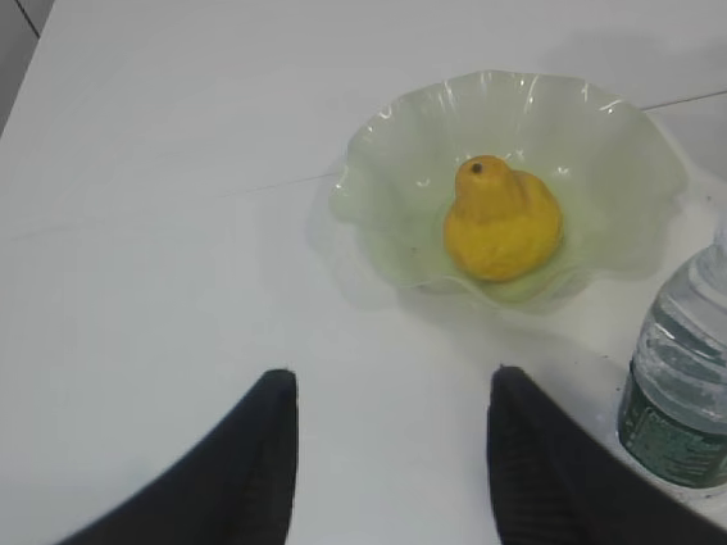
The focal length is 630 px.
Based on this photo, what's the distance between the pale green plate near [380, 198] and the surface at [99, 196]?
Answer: 24.8 cm.
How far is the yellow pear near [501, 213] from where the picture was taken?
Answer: 36.9 cm.
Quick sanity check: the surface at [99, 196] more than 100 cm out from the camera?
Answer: No.
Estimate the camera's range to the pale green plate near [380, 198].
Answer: 44.8 cm.
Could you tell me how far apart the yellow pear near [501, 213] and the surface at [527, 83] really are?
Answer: 15.0 cm.
